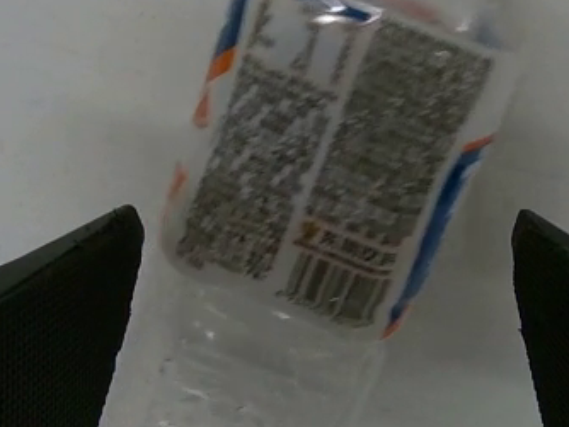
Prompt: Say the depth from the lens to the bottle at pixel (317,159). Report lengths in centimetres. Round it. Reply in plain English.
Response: 14cm, roughly.

